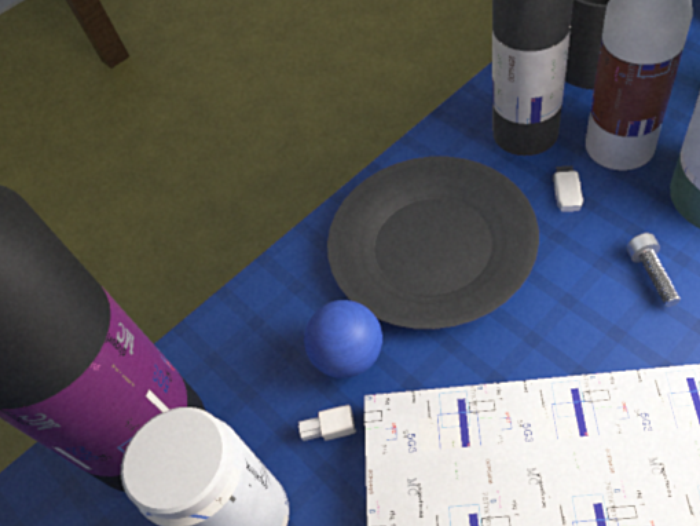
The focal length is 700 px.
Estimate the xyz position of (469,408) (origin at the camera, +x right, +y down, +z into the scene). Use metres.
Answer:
(0.082, 0.099, 0.468)

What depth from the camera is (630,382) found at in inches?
18.02

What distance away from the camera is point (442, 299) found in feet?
1.77

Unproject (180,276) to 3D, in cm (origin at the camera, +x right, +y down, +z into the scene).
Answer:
(-32.7, 2.6, 138.7)

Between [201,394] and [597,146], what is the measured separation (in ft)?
1.26

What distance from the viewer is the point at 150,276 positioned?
4.594 ft

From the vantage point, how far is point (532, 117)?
1.891 ft

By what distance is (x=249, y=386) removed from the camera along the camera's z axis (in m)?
0.54

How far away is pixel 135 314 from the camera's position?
1354mm

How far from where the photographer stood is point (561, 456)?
439mm

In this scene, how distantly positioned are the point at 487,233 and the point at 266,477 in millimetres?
267

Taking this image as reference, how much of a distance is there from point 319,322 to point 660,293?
254mm

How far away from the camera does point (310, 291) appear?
574mm

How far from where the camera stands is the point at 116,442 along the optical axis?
435mm

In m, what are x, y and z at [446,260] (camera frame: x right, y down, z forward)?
(0.078, -0.001, 0.562)
